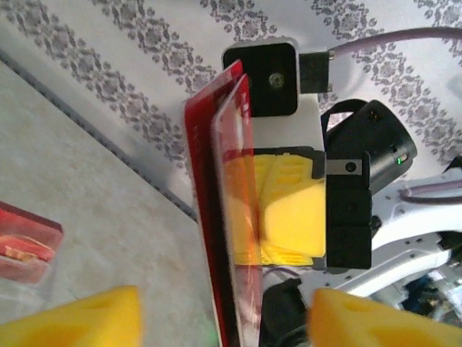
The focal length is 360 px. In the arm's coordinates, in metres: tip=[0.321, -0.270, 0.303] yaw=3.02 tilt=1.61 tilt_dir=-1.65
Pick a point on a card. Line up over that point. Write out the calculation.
Card: at (230, 254)
Where the gripper would land: (225, 305)
Gap right in the image ≈ -0.011 m
Gap up in the image ≈ -0.001 m
Image right, in the arm's axes = (cos(yaw), sin(yaw)) = (cos(3.02), sin(3.02)) = (-0.993, 0.121)
Image up, in the arm's axes = (-sin(yaw), cos(yaw)) = (-0.121, -0.993)
Move = gap right × image right + gap up × image up = -0.011 × (-0.993, 0.121) + (-0.001) × (-0.121, -0.993) = (0.011, 0.000) m
Target = tip + move = (0.321, -0.270) + (0.011, 0.000) = (0.332, -0.270) m
Distance to move = √(0.011² + 0.000²) = 0.011 m
Lined up to begin with (within 0.02 m)? 0.011 < 0.02, so yes
